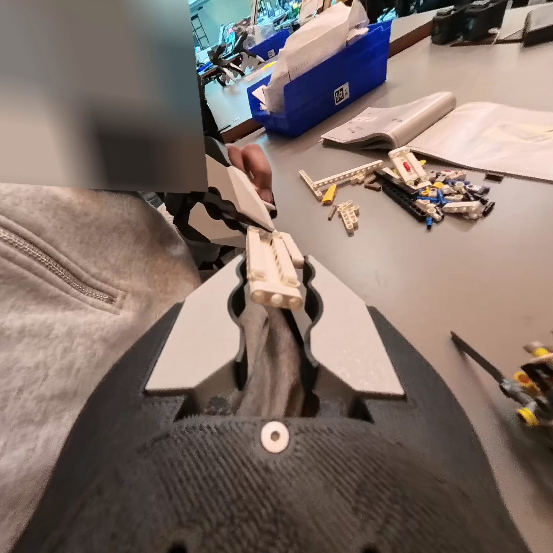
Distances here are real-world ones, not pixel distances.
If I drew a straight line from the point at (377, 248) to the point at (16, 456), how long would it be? approximately 29.2 centimetres
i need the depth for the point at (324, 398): approximately 7.5 centimetres
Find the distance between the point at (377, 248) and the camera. approximately 25.3 centimetres
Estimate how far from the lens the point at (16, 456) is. approximately 10.3 centimetres
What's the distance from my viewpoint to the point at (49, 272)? approximately 14.1 centimetres
